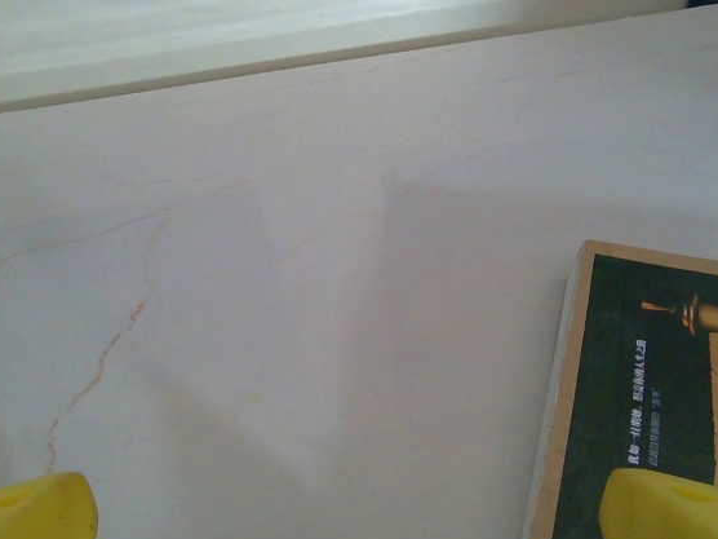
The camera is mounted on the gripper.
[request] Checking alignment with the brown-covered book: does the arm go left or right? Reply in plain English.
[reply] The brown-covered book is positioned to the gripper's right.
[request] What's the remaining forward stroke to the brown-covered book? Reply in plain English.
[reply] To be level with the brown-covered book, the gripper must still advance 67 millimeters.
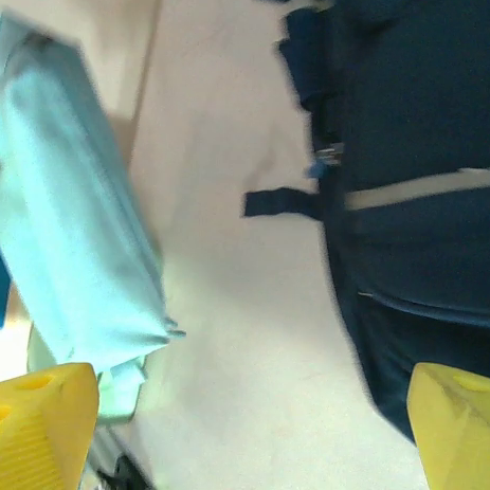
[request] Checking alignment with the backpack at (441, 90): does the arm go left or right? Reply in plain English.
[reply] The backpack at (441, 90) is positioned to the gripper's right.
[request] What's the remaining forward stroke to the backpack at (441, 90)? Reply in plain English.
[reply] To be level with the backpack at (441, 90), the gripper must still advance 121 millimeters.
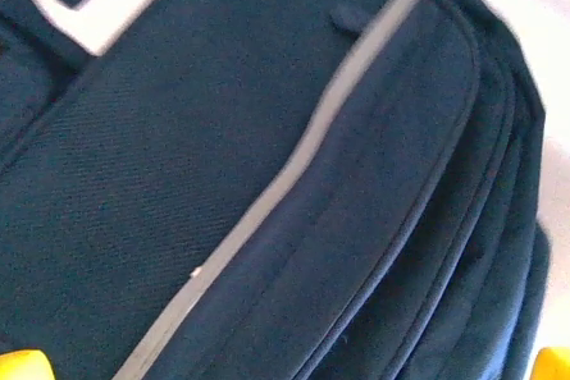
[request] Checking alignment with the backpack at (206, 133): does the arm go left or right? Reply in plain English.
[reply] The backpack is positioned to the gripper's left.
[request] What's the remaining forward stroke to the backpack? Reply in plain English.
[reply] To be level with the backpack, the gripper must still advance 133 millimeters.
